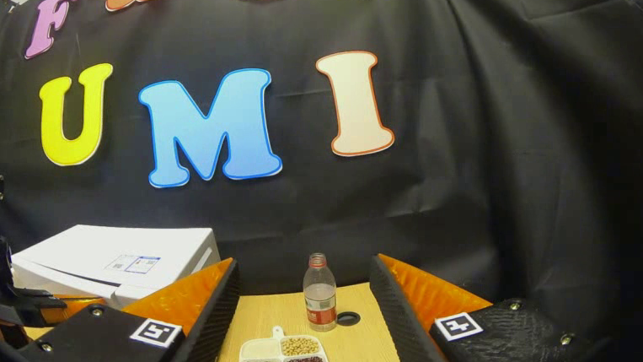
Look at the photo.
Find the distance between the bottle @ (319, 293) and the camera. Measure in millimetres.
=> about 462 millimetres
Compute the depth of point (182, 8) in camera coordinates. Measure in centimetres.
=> about 52.8 centimetres
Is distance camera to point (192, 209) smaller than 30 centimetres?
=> no
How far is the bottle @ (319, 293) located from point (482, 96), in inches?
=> about 26.5 inches
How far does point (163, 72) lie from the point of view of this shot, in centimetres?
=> about 55.1 centimetres
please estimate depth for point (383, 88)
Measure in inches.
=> about 26.6 inches
